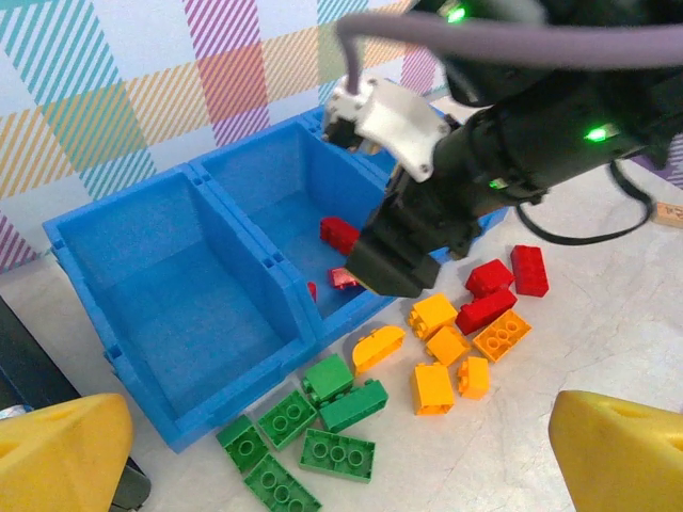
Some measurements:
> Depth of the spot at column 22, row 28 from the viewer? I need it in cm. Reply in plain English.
The camera sees the spot at column 22, row 28 at a depth of 38 cm.
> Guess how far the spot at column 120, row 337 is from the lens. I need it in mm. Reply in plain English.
From the viewpoint of this photo, the spot at column 120, row 337 is 363 mm away.
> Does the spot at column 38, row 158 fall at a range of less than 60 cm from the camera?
yes
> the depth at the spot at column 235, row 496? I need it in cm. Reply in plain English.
Along the camera's viewing axis, the spot at column 235, row 496 is 36 cm out.
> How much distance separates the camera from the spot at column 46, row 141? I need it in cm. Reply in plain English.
The camera is separated from the spot at column 46, row 141 by 45 cm.
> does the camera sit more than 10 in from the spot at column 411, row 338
yes
